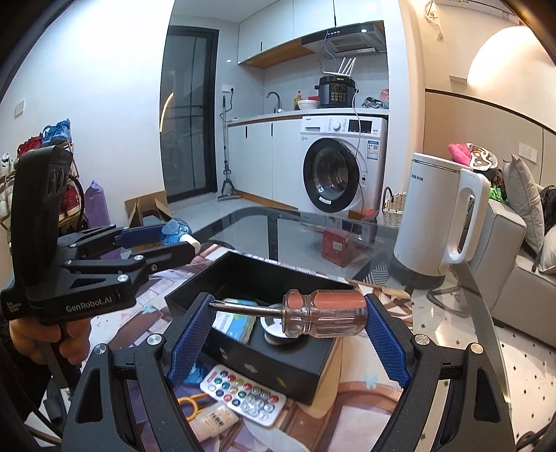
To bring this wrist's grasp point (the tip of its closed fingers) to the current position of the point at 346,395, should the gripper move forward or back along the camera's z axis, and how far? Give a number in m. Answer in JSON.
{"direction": "forward", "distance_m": 0.042}

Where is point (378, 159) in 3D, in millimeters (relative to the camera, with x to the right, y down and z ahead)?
(512, -467, 1079)

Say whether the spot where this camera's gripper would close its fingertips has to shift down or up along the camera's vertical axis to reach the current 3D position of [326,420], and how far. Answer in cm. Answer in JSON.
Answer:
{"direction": "down", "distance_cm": 13.5}

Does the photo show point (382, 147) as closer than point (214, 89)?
Yes

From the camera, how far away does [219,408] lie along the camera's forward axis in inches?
5.53

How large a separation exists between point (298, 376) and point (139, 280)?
13.4cm

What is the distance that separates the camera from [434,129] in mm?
1158

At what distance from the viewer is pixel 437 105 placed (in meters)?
1.060

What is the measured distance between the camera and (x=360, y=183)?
1.202 m

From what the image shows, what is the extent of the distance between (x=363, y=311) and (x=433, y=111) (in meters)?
1.773

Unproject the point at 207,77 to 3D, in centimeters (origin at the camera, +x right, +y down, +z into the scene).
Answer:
(-89.4, -181.1, 172.3)

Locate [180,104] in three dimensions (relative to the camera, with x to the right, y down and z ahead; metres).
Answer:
(-1.126, -1.426, 1.681)

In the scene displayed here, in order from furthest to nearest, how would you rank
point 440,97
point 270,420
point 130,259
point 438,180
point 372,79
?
1. point 372,79
2. point 440,97
3. point 438,180
4. point 270,420
5. point 130,259

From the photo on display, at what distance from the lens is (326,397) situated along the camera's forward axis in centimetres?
17.1

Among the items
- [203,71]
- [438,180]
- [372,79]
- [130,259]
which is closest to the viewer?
[130,259]

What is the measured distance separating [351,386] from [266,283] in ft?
0.556

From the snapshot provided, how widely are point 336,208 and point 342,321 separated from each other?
4.069 ft

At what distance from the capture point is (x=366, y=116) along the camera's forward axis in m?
1.058

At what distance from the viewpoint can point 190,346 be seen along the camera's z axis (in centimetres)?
7.8

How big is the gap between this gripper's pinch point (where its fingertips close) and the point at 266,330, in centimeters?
12.3

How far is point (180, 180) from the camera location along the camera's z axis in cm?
203.8

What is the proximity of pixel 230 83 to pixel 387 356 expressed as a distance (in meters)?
2.707

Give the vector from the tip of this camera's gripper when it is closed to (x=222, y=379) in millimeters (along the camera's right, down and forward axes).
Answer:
(-70, 109, 52)

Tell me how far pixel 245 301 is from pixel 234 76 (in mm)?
2636

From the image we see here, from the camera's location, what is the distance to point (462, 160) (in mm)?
870

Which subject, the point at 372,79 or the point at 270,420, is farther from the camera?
the point at 372,79

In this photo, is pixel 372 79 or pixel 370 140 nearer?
pixel 370 140
